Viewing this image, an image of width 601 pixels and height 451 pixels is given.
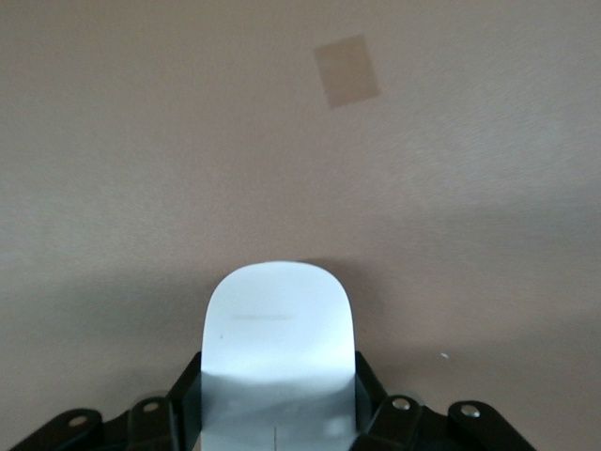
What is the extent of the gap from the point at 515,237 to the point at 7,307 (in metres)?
0.24

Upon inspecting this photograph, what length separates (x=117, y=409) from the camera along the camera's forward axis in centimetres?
17.4

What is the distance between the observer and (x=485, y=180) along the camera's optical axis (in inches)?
6.38

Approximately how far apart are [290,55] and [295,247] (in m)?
0.09

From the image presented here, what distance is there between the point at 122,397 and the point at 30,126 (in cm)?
13.9

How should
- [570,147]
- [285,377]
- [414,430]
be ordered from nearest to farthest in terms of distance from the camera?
[414,430]
[285,377]
[570,147]

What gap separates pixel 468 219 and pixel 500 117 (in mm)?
47

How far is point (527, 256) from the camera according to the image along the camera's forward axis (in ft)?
0.53

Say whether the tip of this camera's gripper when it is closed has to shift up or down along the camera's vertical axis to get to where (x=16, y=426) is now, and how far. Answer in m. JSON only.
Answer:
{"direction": "down", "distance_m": 0.034}

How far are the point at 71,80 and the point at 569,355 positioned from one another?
0.26m

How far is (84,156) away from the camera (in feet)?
0.57

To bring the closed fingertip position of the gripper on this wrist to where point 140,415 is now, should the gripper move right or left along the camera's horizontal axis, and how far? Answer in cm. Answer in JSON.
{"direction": "left", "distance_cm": 3.9}

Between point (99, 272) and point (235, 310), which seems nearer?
point (235, 310)

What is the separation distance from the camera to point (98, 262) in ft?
0.57

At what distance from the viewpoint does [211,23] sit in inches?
6.68

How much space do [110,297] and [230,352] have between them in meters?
0.07

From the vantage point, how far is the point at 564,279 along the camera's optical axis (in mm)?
160

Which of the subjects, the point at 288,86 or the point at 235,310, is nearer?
the point at 235,310

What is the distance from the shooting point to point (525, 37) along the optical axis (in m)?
0.16

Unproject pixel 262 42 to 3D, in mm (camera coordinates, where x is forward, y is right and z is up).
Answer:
(168, -19, 87)

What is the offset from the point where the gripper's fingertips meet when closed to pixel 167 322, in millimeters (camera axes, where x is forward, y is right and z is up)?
(8, -54, 18)

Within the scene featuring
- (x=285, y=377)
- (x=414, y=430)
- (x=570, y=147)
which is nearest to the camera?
(x=414, y=430)

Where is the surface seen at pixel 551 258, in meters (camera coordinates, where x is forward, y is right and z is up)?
(0.161, 0.111, -0.013)

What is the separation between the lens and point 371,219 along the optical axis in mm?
166

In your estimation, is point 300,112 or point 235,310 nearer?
point 235,310

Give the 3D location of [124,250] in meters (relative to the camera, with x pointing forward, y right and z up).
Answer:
(0.173, -0.086, -0.010)

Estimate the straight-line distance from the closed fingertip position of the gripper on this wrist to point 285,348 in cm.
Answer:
2.8
